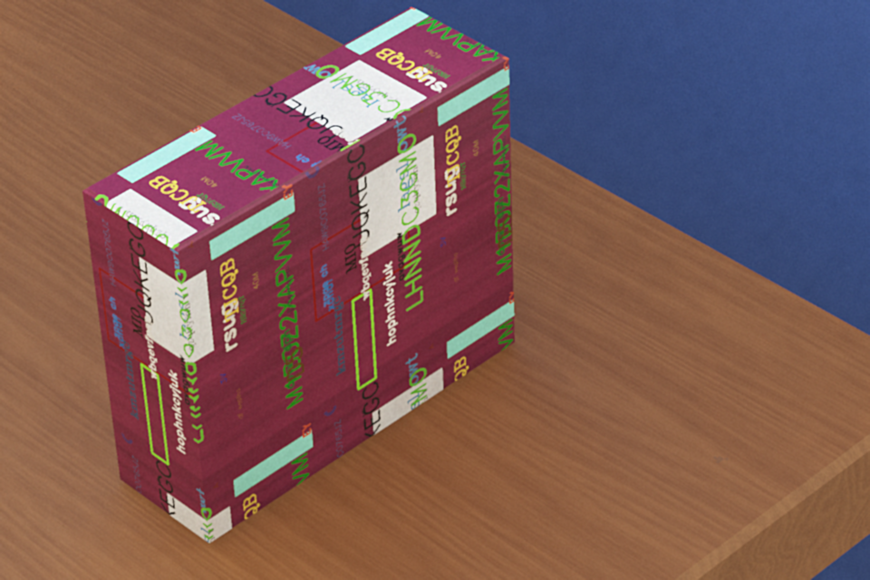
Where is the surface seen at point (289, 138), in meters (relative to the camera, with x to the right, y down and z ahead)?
(-0.029, -0.030, 0.590)

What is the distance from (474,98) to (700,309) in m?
0.088

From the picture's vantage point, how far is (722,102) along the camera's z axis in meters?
0.750

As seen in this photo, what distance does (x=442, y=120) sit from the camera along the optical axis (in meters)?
0.604

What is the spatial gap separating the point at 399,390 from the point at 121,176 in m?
0.086

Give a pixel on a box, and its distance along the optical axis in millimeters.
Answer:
(304,268), 593 millimeters

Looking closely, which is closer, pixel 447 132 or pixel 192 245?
pixel 192 245

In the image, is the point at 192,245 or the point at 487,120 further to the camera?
the point at 487,120

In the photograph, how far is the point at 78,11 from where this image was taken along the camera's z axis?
0.771 metres

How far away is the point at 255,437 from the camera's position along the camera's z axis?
23.83 inches

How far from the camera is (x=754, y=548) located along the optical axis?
2.008 ft

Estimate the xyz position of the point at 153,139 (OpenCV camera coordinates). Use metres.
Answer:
(-0.068, -0.037, 0.725)

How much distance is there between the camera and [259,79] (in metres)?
0.744

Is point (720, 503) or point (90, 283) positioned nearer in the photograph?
point (720, 503)

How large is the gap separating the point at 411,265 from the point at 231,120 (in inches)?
2.01

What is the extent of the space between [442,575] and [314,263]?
6.8cm

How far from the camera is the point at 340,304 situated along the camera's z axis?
0.606 meters

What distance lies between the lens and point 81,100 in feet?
2.425
